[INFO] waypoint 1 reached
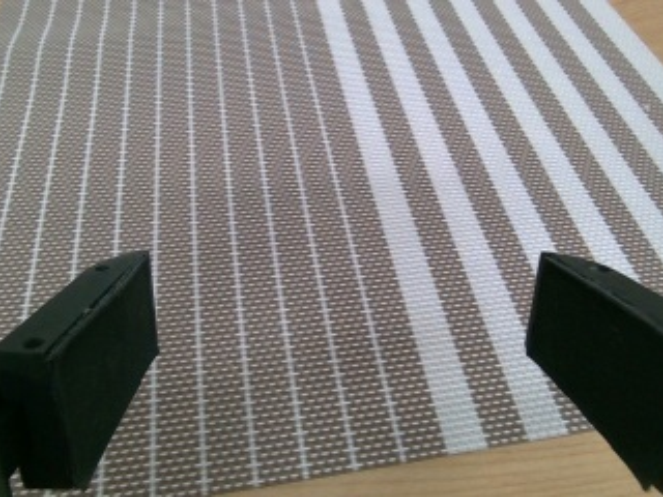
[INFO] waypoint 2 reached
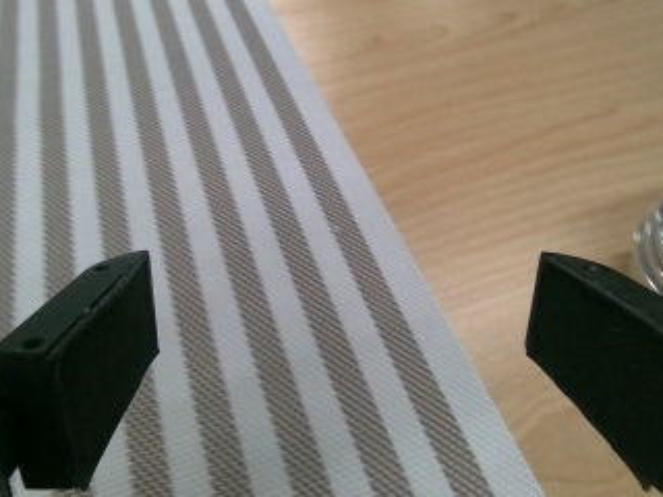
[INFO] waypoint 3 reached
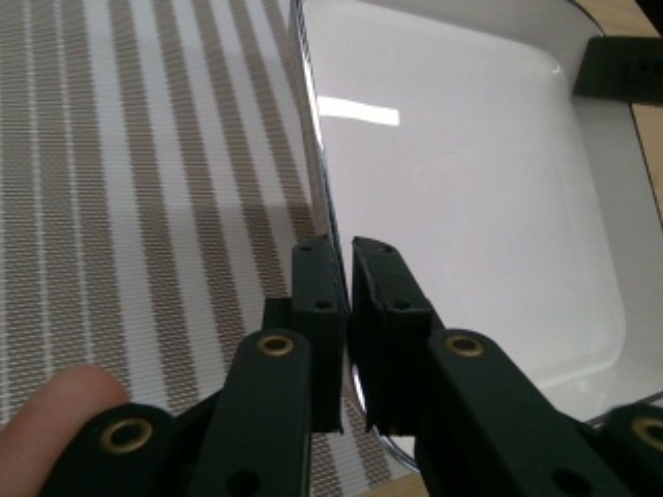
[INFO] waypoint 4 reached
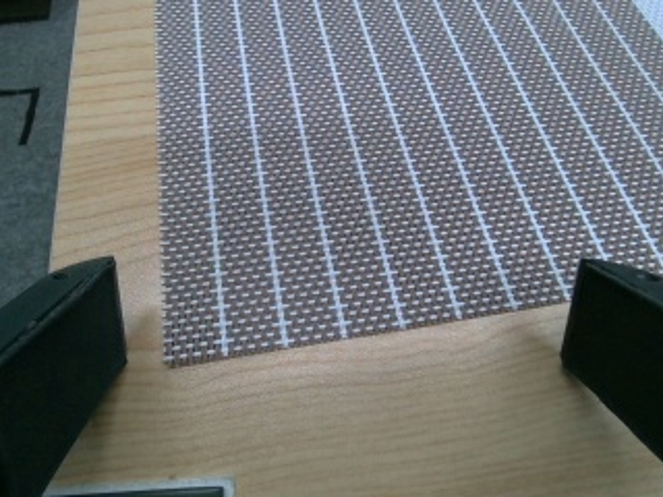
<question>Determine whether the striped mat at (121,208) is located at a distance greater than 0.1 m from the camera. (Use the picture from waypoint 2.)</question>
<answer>Yes.</answer>
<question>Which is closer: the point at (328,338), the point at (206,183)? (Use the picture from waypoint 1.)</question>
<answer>The point at (328,338) is closer.</answer>
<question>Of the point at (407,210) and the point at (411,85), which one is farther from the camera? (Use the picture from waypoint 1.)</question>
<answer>It's the point at (411,85).</answer>
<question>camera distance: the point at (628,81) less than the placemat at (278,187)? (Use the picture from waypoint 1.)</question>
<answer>No.</answer>
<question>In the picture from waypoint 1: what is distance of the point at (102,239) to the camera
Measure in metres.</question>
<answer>0.143 m or so.</answer>
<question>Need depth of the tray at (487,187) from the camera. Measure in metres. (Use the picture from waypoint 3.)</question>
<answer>0.178 m.</answer>
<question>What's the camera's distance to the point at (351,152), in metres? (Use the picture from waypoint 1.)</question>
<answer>About 0.171 m.</answer>
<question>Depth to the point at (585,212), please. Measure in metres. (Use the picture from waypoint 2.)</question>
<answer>0.202 m.</answer>
